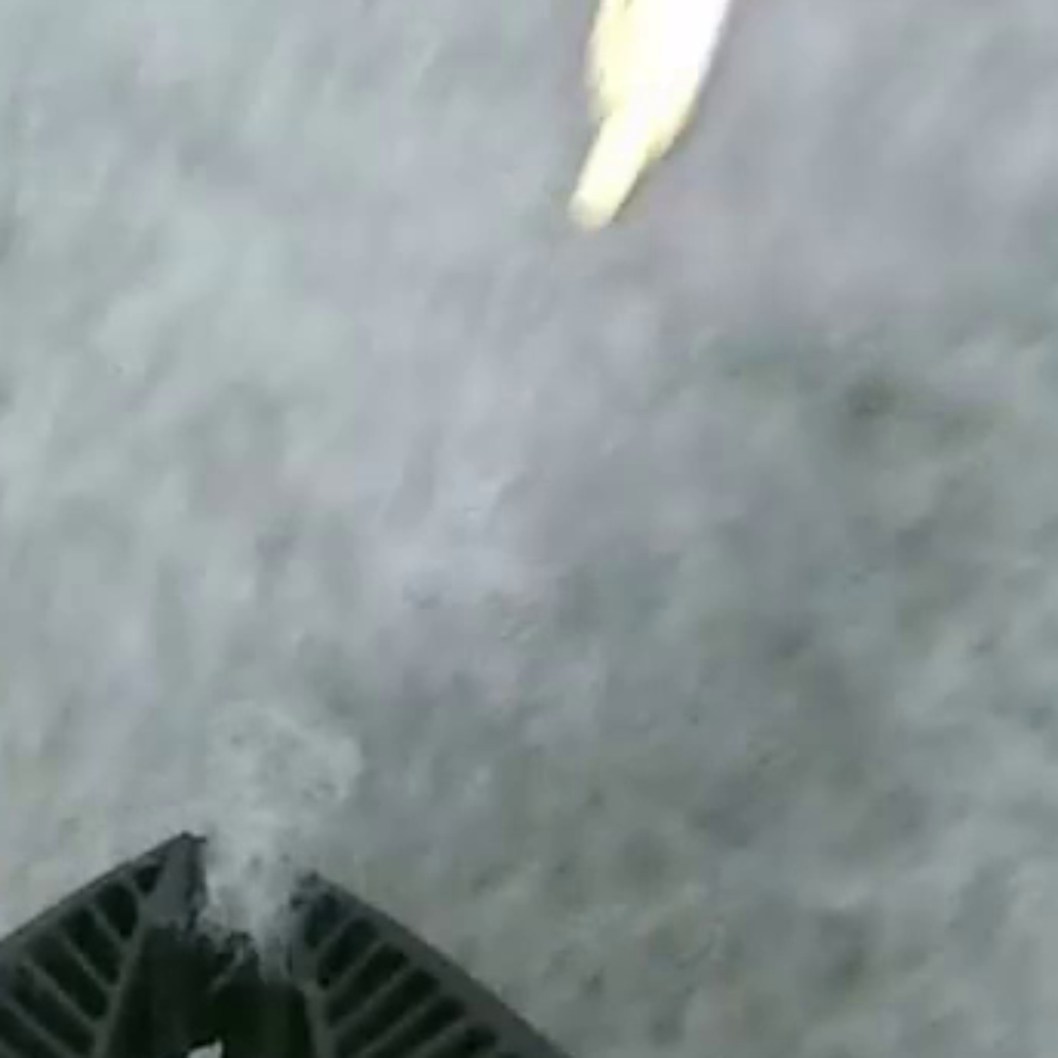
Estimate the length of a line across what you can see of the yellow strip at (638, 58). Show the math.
Actual span ≈ 1.4 cm
Opposite edges: (590, 39), (701, 83)
Span in pixels = √((701 − 590)² + (83 − 39)²) = 119 px
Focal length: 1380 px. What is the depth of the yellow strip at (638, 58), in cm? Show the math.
Depth = focal length × actual span / span in pixels = 1380 × 1.4 / 119 = 16.2 cm
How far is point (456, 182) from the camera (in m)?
0.157
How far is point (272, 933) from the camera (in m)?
0.125
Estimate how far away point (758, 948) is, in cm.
14.4
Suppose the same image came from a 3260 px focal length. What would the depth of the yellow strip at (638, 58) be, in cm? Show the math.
Depth = focal length × actual span / span in pixels = 3260 × 1.4 / 119 = 38.4 cm
